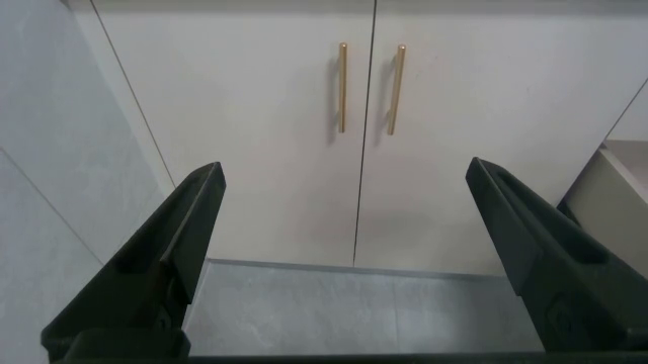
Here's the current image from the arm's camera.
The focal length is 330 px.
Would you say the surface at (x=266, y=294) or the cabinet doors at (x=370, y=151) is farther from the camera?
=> It would be the surface at (x=266, y=294).
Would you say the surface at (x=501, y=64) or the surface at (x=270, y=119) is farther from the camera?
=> It would be the surface at (x=270, y=119).
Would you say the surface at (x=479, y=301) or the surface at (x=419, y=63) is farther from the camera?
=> It would be the surface at (x=479, y=301).
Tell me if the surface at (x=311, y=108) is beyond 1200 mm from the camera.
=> No
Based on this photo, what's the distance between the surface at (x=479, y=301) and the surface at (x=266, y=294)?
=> Around 586 mm, point to point.
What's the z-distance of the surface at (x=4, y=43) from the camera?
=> Looks like 379 mm.
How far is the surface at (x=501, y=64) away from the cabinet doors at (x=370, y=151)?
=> They're about 238 mm apart.
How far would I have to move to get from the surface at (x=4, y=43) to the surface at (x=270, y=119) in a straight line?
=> I get 340 mm.
